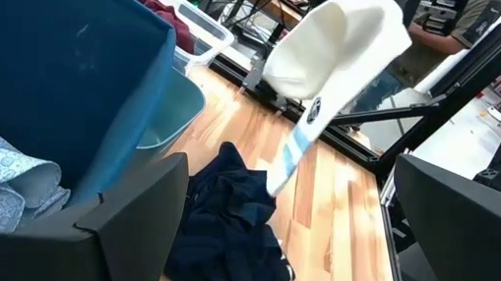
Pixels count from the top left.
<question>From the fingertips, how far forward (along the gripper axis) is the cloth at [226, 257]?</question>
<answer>Roughly 9.2 inches ahead of the tips.</answer>
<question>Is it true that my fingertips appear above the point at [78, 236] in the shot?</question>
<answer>Yes.</answer>
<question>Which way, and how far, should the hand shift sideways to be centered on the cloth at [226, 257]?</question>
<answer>It's 2.2 inches to the left.</answer>
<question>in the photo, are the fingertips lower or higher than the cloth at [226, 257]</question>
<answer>The fingertips are higher in the photo.</answer>
